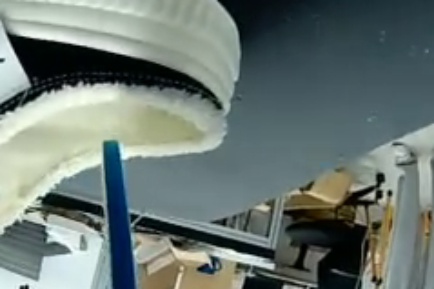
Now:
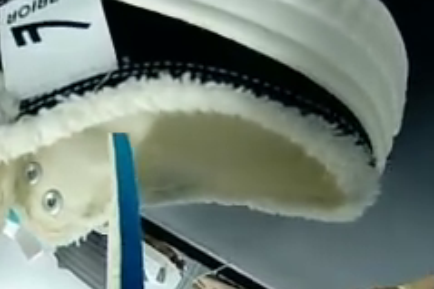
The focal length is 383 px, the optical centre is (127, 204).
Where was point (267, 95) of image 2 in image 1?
[135, 83]
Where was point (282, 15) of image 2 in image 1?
[137, 25]
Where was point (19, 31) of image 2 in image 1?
out of view
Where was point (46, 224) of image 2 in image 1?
out of view
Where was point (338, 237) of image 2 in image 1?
[228, 162]
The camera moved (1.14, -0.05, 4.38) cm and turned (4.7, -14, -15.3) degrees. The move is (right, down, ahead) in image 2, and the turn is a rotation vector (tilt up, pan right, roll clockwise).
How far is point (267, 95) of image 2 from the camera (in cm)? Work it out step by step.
Match in image 1: (135, 83)
Lens distortion: too large to triangulate
Estimated depth ≈ 7.8 cm
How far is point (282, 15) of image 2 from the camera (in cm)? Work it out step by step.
Match in image 1: (137, 25)
Lens distortion: too large to triangulate
Estimated depth ≈ 7.7 cm
